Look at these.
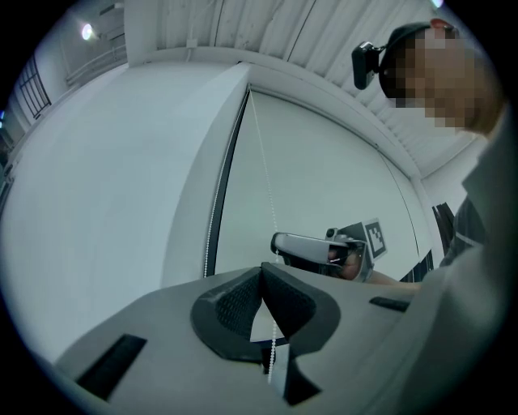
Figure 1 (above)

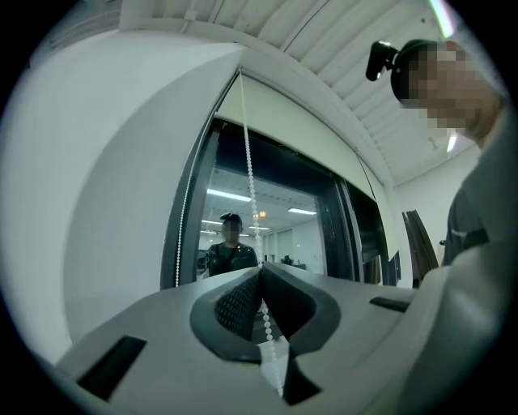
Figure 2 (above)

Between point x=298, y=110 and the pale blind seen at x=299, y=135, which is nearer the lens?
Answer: The closer one is the pale blind seen at x=299, y=135.
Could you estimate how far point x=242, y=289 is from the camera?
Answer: I'd say 2.9 in.
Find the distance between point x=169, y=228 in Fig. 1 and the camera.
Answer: 4.0 in.
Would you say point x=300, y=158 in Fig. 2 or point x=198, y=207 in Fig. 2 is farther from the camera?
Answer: That's point x=300, y=158 in Fig. 2.
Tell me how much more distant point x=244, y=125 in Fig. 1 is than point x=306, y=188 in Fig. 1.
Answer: My estimate is 2.7 in.
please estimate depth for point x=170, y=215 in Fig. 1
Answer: It's 4.2 in away.
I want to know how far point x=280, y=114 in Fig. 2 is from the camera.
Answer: Around 22.9 in.
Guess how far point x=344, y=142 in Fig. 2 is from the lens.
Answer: Looks like 45.5 in.
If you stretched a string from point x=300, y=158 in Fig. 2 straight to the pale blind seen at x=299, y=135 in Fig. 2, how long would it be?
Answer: I get 5.1 in.
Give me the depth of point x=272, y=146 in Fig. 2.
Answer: 21.8 in.
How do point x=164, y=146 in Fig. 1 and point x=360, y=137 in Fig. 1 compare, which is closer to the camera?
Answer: point x=164, y=146 in Fig. 1
